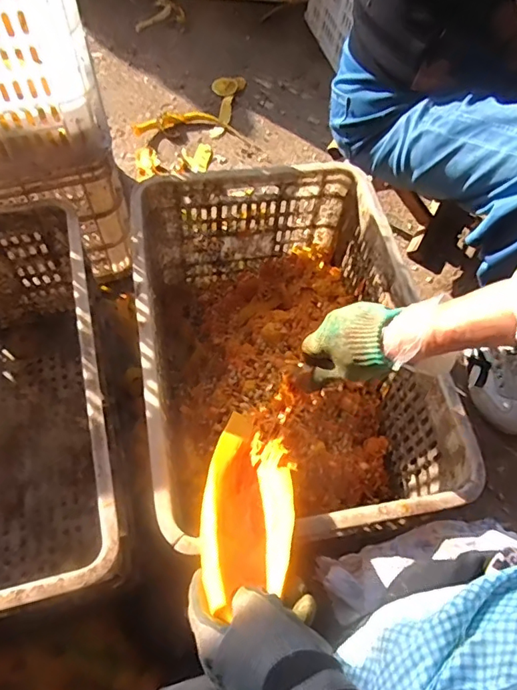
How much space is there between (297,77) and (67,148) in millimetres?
780

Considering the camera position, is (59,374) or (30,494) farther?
(59,374)

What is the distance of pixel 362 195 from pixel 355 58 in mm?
205

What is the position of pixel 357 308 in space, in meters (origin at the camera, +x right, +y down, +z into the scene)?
(0.101, -0.037, 0.512)

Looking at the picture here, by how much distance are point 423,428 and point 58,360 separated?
0.605 metres

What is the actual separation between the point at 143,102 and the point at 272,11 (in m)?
0.441

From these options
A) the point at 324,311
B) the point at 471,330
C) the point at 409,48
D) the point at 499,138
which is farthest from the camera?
the point at 324,311

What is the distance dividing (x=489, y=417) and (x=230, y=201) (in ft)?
1.839

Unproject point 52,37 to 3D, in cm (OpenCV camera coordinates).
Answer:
(-23.5, -35.2, 57.5)

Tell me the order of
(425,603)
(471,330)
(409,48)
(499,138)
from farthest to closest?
1. (409,48)
2. (499,138)
3. (471,330)
4. (425,603)

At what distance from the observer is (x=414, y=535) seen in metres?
0.546

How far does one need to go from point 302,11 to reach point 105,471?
1.326 m

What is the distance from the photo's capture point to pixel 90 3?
4.417ft

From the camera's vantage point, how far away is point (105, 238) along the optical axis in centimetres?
87.2

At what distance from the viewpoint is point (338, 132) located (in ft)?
2.732

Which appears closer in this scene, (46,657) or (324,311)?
(46,657)

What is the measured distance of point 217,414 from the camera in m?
0.730

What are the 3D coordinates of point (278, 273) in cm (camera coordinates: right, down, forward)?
(3.7, -12.9, 91.1)

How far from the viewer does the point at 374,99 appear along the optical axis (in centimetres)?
75.2

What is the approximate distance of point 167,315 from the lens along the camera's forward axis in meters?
0.908

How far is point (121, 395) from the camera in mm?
801

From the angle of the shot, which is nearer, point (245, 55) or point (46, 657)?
point (46, 657)

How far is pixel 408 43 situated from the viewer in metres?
0.690
